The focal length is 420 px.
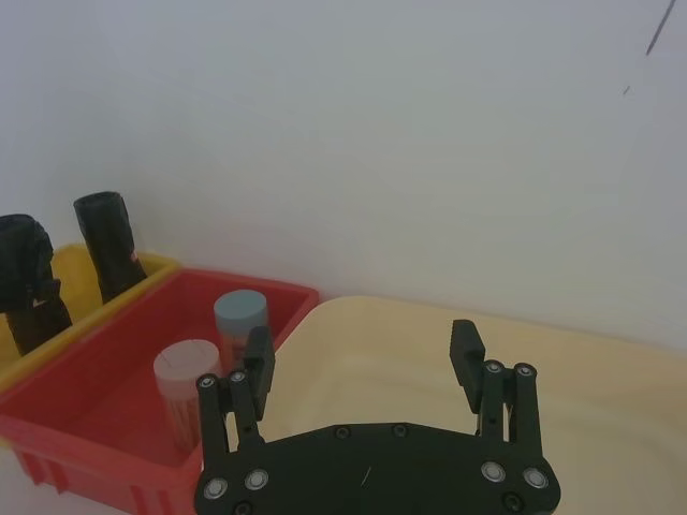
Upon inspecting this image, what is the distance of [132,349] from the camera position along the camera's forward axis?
0.423m

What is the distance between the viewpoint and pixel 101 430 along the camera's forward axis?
36.4 cm

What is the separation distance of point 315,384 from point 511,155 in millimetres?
273

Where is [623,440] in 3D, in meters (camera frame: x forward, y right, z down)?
(0.357, 0.237, 0.157)

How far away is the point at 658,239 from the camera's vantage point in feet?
1.068

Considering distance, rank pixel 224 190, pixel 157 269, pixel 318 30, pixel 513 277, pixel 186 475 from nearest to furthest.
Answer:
1. pixel 186 475
2. pixel 318 30
3. pixel 513 277
4. pixel 224 190
5. pixel 157 269

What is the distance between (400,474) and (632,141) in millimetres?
312

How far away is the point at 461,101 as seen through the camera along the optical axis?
1.107 feet

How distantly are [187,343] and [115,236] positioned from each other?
171mm

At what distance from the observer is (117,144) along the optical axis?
47.8cm

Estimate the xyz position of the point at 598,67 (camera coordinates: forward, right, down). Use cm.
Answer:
(29.3, 17.7, -13.4)

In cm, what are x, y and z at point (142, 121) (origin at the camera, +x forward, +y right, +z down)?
(45.4, -22.0, -14.7)

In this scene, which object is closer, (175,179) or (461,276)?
(461,276)

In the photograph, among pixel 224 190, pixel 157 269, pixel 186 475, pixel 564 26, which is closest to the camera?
pixel 186 475

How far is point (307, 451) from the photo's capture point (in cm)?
11.1

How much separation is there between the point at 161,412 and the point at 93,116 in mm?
336

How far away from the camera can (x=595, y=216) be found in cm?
33.7

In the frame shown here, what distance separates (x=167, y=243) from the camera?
20.17 inches

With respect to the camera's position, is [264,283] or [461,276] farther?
[264,283]

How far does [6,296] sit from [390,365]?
0.357 meters

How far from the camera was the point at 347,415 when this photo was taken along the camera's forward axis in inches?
15.23

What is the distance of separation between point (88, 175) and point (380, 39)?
395 millimetres

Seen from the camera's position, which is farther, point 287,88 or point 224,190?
point 224,190
